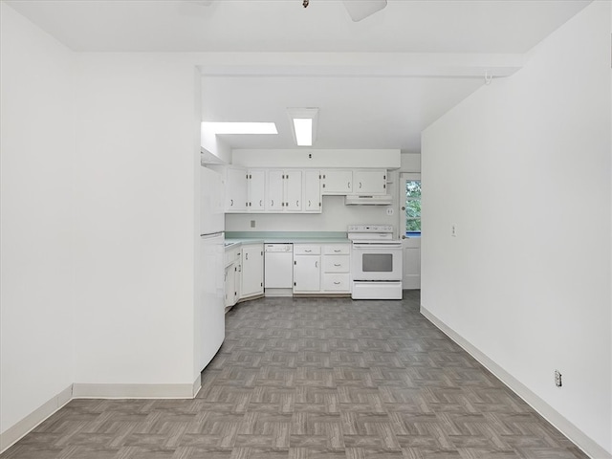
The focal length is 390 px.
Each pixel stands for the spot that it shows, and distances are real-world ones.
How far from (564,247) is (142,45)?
9.72 feet

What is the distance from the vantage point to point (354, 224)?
270 inches

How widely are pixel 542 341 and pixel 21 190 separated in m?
3.30

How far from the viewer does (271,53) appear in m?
2.70

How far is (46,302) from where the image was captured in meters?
2.44

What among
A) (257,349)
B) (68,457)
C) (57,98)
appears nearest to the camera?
(68,457)

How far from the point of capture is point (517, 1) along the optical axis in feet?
6.77

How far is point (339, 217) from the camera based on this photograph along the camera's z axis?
271 inches

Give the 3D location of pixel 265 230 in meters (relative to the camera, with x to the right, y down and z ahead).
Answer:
(-0.71, 0.03, 6.81)

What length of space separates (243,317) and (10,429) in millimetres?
2944

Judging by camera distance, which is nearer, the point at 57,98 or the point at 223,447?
the point at 223,447

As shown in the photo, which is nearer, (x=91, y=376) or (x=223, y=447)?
(x=223, y=447)

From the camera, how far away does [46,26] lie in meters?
2.35

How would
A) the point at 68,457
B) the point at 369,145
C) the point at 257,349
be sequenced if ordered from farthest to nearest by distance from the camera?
the point at 369,145, the point at 257,349, the point at 68,457

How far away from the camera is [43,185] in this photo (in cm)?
241

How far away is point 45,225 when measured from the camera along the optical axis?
2430 mm

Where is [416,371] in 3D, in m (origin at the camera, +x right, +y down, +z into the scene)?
(0.91, 1.17, 3.20)

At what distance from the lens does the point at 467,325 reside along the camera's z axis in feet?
12.1

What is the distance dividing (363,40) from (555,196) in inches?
60.5

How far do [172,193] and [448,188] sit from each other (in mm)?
2868

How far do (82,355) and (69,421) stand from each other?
45 cm

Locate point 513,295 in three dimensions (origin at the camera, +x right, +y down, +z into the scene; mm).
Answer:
(1523, 480, 2846)

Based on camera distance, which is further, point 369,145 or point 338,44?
point 369,145
